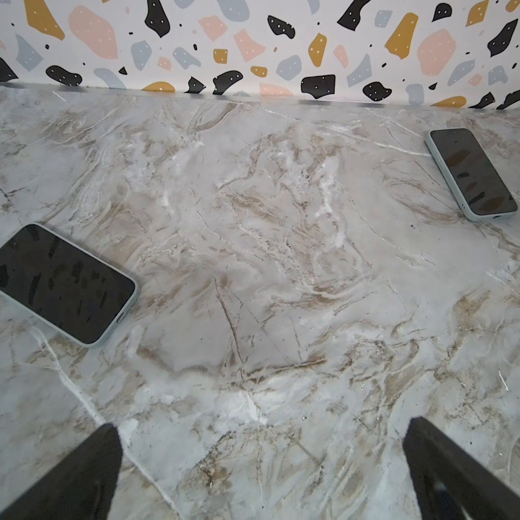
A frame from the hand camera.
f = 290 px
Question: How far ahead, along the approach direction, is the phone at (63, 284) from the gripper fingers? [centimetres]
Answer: 20 cm.

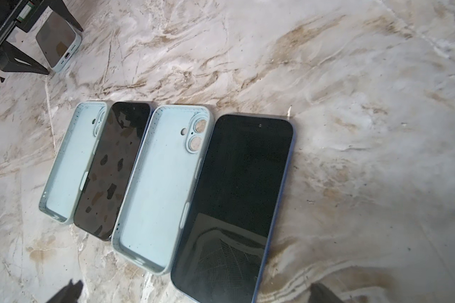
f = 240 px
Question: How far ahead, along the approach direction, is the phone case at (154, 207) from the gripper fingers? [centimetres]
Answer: 13 cm.

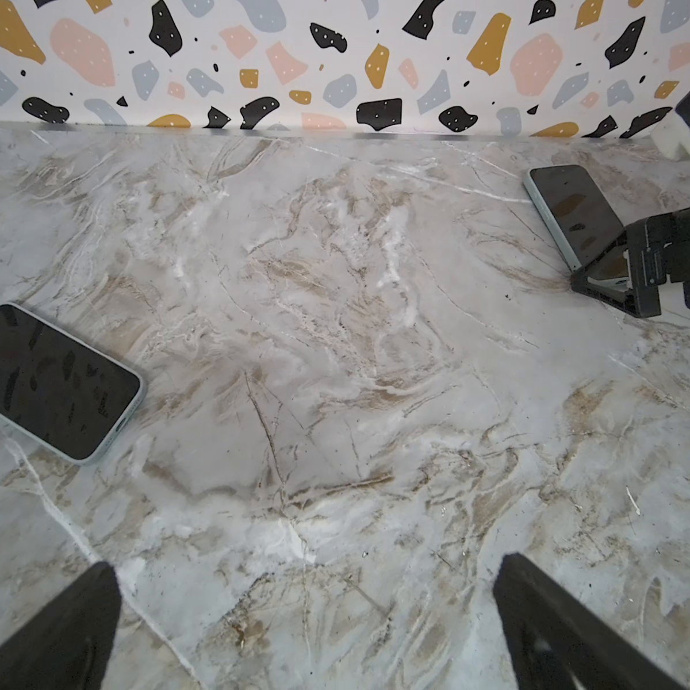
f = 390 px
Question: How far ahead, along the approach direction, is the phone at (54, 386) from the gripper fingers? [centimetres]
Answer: 20 cm.

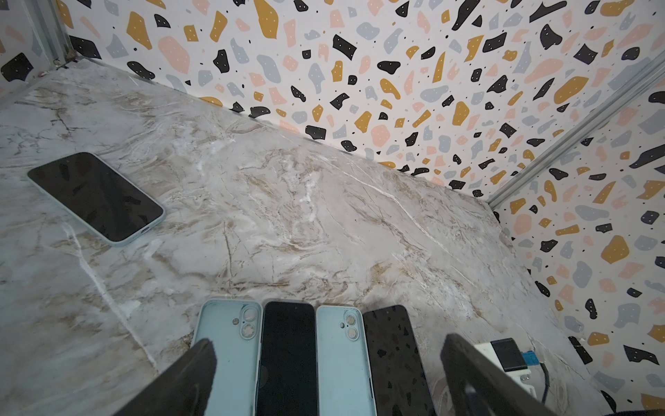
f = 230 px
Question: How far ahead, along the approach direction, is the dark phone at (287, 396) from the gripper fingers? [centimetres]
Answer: 9 cm.

